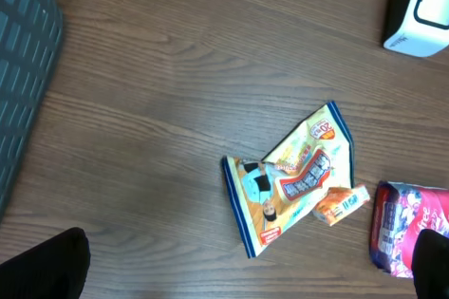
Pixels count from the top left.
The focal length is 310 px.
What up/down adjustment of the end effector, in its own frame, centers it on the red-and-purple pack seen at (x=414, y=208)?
down 21.3 centimetres
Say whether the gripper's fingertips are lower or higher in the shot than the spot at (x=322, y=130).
lower
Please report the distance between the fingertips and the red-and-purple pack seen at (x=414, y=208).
42.7 centimetres
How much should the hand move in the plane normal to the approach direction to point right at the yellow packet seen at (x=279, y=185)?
right 4.5 centimetres, down 17.2 centimetres
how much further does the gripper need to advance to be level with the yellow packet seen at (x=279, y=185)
27.8 centimetres
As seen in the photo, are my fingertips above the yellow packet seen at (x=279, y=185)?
no
